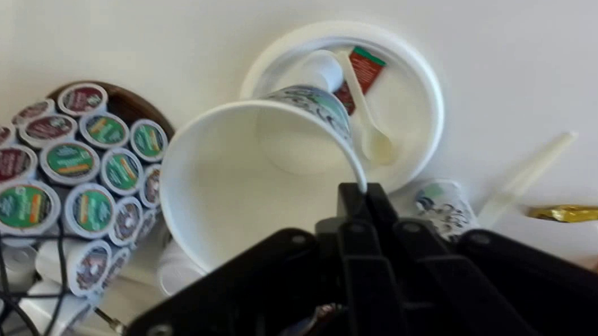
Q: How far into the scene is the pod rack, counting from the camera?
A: 47.9 centimeters, roughly.
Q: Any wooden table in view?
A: No.
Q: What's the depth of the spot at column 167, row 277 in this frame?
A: Close to 49.9 centimeters.
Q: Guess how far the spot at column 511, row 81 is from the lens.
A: It's about 43.2 centimeters away.
